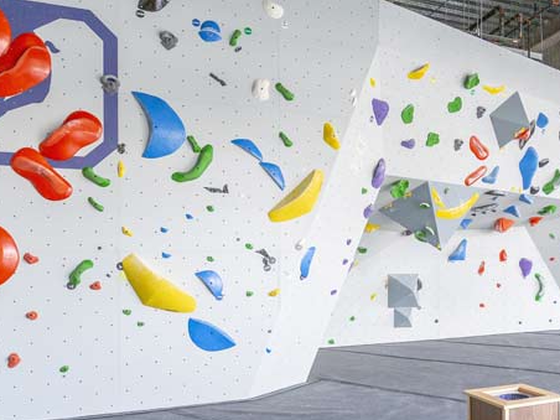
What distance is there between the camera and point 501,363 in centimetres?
544

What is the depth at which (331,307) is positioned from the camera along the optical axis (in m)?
5.00

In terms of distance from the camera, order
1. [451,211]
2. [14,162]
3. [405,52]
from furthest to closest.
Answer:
[451,211]
[405,52]
[14,162]

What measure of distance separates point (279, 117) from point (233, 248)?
0.98 m

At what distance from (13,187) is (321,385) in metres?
2.39

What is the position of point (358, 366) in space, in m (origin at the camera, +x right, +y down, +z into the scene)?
(0.70, 1.40, 5.61)

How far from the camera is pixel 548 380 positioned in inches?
174

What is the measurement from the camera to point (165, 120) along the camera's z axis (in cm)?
433

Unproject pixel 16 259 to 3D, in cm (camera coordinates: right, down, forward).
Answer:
(-147, 30, 407)

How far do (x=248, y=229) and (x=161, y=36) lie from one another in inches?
52.8

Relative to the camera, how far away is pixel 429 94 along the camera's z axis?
562cm

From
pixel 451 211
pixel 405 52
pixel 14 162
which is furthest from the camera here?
pixel 451 211

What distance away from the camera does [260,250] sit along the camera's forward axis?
4.49 m

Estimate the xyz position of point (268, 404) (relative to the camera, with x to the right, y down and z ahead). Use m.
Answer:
(-0.07, 1.28, 4.22)

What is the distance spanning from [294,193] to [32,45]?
1765mm

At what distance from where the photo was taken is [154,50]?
14.4 ft

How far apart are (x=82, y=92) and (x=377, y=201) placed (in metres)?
2.95

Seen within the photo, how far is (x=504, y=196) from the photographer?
21.8ft

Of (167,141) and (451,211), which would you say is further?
(451,211)

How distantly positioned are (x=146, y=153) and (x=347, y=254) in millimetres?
1707

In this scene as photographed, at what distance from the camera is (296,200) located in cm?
458

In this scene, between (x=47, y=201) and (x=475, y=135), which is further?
(x=475, y=135)

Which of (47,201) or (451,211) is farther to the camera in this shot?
(451,211)
